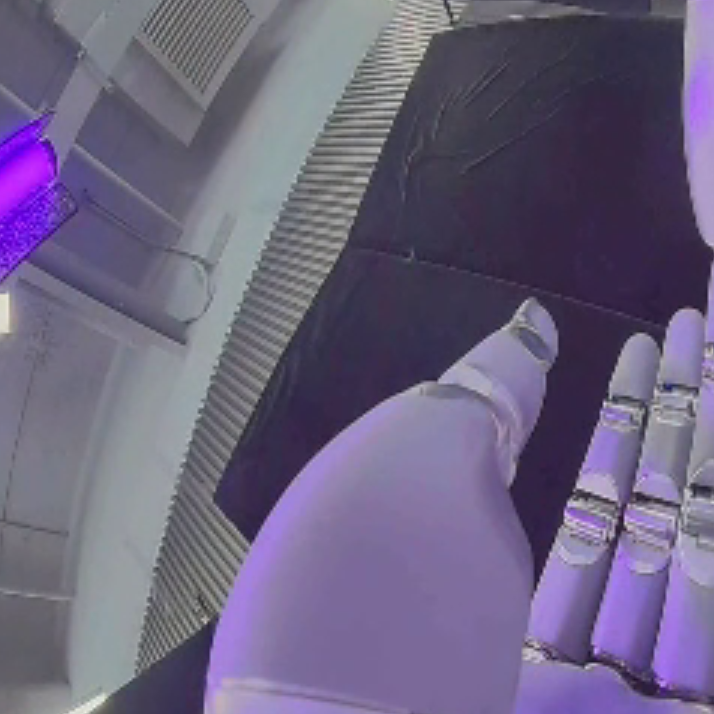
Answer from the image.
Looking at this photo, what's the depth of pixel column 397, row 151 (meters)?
1.307
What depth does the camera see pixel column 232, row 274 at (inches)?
78.9
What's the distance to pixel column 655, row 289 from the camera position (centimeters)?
57.7
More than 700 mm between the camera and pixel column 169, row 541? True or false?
true
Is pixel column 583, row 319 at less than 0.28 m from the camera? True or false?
false
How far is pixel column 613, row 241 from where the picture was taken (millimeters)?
666
